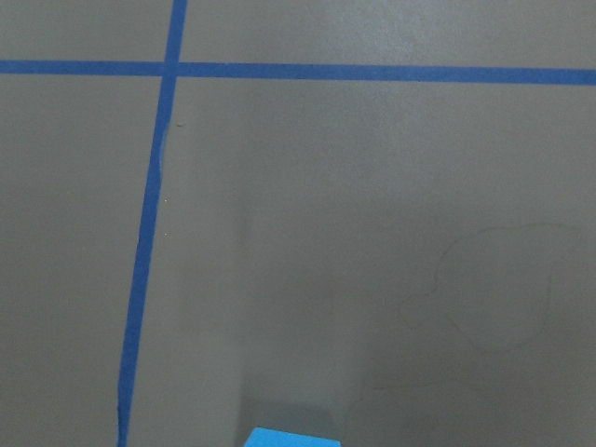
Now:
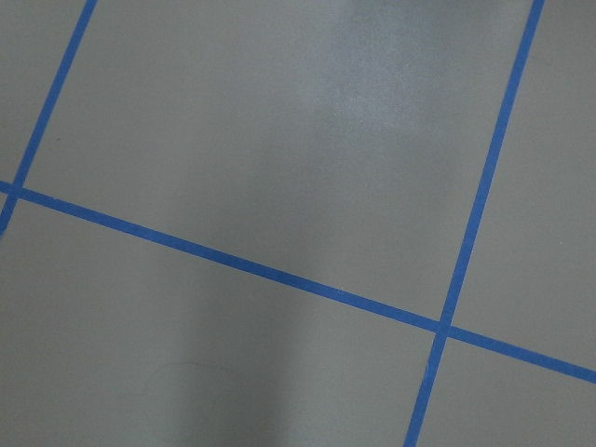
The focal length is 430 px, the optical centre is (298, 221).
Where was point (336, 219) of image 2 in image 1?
out of view
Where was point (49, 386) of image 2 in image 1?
[294, 316]
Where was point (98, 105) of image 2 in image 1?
out of view
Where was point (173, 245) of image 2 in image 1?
[413, 76]
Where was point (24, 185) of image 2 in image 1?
[180, 59]
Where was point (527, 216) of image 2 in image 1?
out of view
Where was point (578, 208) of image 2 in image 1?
out of view
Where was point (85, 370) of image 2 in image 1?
[339, 279]
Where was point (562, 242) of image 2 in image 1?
out of view
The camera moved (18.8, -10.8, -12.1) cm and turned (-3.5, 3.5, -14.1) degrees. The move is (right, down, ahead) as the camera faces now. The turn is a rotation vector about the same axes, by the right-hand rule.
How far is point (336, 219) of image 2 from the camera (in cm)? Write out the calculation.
Same point in image 1: out of view, so can't triangulate
Depth by eye ≈ 38.5 cm
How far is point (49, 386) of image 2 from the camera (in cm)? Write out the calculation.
Same point in image 1: (294, 316)
Lens distortion: small
Without the rotation = (294, 316) rotated by (3.5, -3.5, 14.1) degrees = (248, 282)
Parallax in x = 248 - 49 = 199 px
Pixels from centre = 248 - 298 = -50 px
Depth = (focal length * move right - pixels from centre * move ahead) / parallax = (430 * 18.8 - (-50) * (-12.1)) / 199 = (8084 - 605) / 199 = 7479 / 199 = 37.6 cm
